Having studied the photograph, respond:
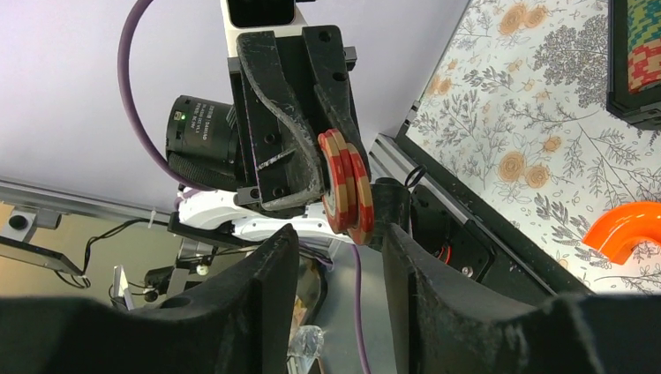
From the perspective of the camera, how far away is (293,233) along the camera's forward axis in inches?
5.28

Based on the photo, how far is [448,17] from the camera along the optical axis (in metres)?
0.713

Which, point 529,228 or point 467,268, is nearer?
point 529,228

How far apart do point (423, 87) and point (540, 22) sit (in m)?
0.263

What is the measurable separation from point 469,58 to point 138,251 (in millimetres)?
730

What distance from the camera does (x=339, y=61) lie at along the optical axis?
0.700ft

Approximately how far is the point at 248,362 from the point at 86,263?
33.57 inches

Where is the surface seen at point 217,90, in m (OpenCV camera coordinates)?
(-0.199, -0.171, 0.678)

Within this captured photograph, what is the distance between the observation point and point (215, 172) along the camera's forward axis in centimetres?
30.0

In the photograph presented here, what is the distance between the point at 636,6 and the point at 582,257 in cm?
22.3

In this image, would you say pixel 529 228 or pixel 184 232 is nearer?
pixel 529 228

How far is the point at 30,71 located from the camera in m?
0.597

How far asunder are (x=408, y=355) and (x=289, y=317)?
4.7 centimetres

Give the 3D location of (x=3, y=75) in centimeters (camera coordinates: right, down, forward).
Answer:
(-49.9, -17.0, 59.1)

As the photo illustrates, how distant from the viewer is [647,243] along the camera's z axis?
0.311 meters

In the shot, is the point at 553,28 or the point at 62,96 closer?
the point at 553,28

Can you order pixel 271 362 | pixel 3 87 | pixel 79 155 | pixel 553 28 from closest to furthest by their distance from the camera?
pixel 271 362
pixel 553 28
pixel 3 87
pixel 79 155

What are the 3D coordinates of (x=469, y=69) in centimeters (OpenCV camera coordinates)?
(21.5, -18.3, 58.2)

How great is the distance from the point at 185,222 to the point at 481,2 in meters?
0.557

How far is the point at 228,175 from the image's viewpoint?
11.96 inches

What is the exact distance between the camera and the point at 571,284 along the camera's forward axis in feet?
1.190

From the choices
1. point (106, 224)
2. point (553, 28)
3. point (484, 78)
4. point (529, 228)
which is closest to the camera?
point (529, 228)

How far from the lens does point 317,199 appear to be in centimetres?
17.6
